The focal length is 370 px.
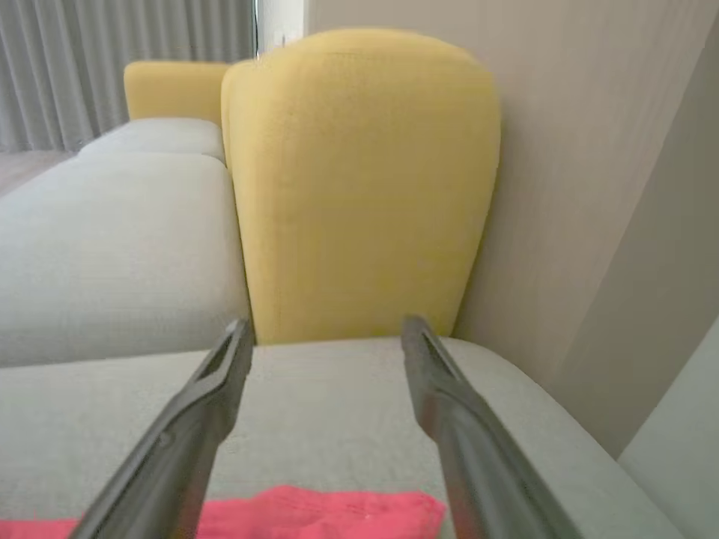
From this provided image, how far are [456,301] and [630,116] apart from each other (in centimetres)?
29.1

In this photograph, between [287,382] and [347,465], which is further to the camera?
[287,382]

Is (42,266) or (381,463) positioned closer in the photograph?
(381,463)

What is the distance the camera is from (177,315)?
486mm

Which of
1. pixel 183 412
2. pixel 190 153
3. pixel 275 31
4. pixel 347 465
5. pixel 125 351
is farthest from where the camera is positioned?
pixel 275 31

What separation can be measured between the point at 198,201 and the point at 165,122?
1.529 m

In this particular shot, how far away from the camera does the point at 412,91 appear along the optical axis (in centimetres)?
40.8

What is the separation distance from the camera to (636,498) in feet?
0.917

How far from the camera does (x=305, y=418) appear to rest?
29.5 centimetres

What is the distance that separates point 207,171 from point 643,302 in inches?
44.60

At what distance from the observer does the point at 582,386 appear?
0.455 meters

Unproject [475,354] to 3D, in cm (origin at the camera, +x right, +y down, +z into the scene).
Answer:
(13.5, 10.1, 44.2)

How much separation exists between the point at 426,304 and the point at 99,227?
1.908ft

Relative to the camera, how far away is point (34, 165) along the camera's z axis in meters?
2.417

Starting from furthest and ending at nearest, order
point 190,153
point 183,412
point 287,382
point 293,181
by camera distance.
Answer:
point 190,153 > point 293,181 > point 287,382 > point 183,412

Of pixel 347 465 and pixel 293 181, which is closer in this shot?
pixel 347 465

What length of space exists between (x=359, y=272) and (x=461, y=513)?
16.02 inches

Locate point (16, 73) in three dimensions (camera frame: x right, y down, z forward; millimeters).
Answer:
(-2629, -1527, 2611)

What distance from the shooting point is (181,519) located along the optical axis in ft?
0.186

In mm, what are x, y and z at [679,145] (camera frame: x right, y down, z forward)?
(273, -106, 341)

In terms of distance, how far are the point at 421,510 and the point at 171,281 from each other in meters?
0.460

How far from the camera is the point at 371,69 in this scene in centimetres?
39.5

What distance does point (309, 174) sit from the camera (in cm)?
40.6
